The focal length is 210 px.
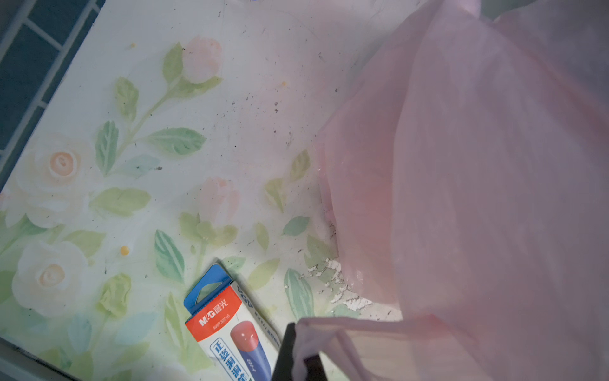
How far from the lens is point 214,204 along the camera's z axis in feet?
0.666

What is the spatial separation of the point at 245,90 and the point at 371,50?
134 millimetres

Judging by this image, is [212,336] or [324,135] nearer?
[212,336]

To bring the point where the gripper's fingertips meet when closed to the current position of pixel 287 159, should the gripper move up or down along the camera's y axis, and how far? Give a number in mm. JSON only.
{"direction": "up", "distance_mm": 95}

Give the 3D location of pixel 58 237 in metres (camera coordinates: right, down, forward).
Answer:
(-0.222, 0.024, 0.199)

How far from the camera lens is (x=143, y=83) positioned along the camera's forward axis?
0.212m

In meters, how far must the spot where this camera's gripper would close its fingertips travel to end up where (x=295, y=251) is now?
0.107

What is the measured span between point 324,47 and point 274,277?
219 mm

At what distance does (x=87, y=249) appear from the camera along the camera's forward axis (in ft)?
0.652

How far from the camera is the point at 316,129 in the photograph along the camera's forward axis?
0.690ft

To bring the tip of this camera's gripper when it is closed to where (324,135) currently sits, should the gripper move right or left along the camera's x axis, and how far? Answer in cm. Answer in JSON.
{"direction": "right", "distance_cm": 2.9}

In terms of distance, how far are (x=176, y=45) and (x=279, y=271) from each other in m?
0.234

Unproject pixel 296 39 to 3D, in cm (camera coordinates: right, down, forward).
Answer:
(0.0, -16.1, 21.7)

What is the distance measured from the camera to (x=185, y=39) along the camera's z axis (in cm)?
21.6

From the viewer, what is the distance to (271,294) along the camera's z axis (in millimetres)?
197

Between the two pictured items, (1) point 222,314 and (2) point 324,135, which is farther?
(2) point 324,135

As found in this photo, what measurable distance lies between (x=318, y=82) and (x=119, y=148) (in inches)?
7.99

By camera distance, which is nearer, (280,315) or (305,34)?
(280,315)

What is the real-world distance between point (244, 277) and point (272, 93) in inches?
6.68

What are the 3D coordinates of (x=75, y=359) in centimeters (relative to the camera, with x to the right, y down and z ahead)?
(-20.0, 12.7, 19.1)

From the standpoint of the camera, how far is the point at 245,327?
0.587 feet

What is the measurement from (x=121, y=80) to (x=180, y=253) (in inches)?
6.78

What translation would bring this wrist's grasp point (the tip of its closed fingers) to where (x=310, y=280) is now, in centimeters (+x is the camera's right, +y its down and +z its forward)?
(1.4, 1.2, 10.5)

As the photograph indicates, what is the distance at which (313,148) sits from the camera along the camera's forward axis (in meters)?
0.209

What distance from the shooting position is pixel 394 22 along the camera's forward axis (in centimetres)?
21.9
